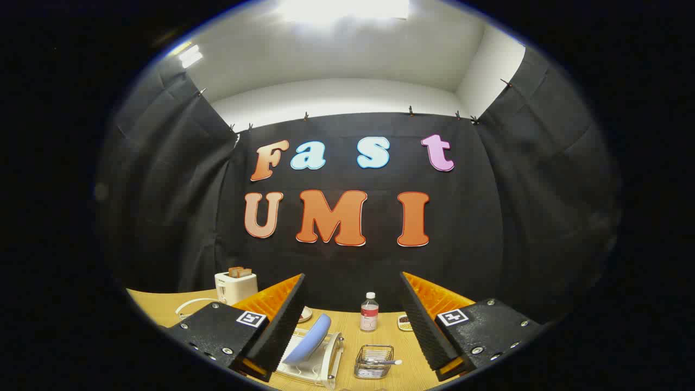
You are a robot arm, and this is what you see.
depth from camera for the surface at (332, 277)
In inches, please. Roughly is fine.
30 inches

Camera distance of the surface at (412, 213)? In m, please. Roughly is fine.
0.80 meters

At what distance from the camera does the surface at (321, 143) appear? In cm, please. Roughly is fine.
100 centimeters

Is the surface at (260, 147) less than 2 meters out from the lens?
yes

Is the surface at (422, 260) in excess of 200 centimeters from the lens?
no

